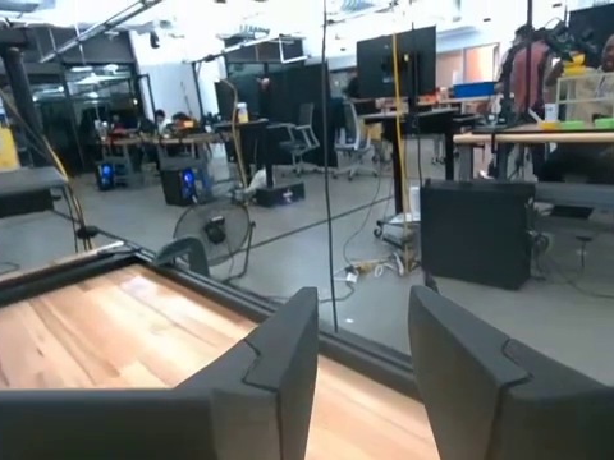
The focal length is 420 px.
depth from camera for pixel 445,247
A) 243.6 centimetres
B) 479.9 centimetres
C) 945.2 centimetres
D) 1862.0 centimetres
A
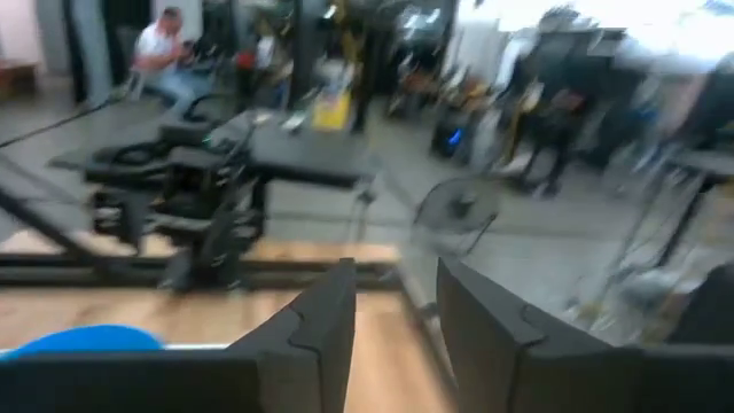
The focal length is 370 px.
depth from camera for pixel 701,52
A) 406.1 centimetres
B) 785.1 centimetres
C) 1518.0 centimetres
A
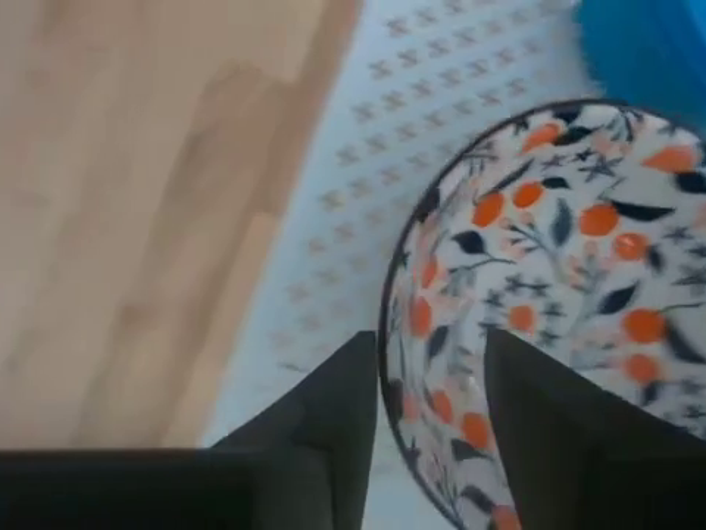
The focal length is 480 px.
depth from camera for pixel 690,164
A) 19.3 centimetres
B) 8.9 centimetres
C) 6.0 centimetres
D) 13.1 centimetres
D
